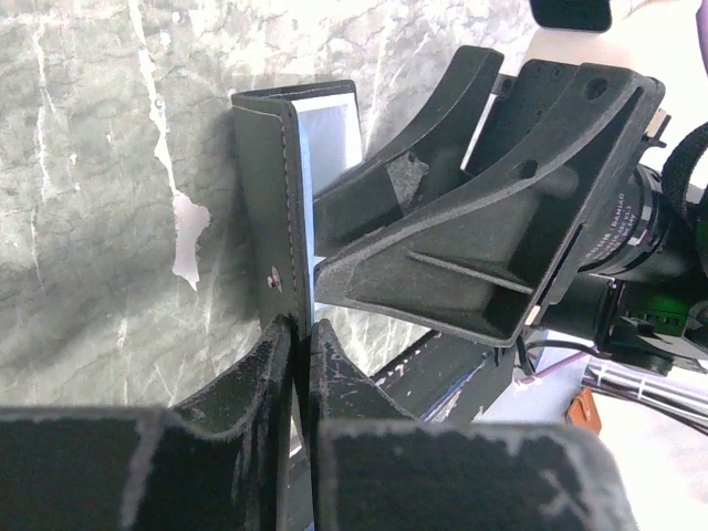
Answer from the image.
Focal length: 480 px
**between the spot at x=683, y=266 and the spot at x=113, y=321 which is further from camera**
spot at x=683, y=266

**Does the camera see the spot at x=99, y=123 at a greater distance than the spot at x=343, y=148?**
no

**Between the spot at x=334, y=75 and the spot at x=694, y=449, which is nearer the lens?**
spot at x=334, y=75

